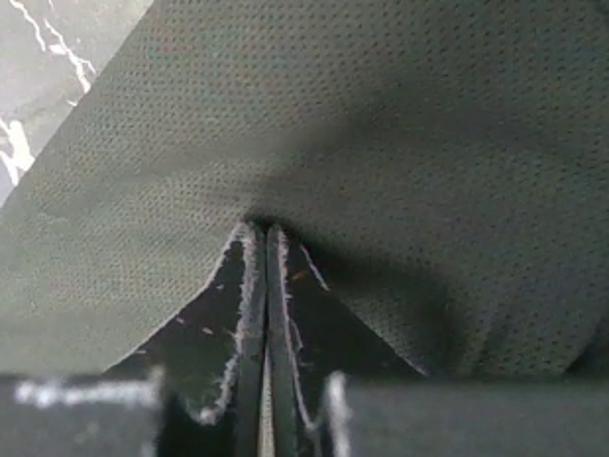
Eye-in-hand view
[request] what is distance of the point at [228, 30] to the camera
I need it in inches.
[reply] 5.0 in.
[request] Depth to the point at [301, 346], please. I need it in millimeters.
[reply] 91 mm.
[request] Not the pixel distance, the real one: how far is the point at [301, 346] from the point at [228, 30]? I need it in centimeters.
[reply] 6.0 cm.
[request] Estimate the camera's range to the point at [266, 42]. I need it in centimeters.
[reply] 12.4 cm.
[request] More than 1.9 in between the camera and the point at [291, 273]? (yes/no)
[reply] Yes.
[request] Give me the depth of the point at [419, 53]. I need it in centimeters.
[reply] 11.4 cm.
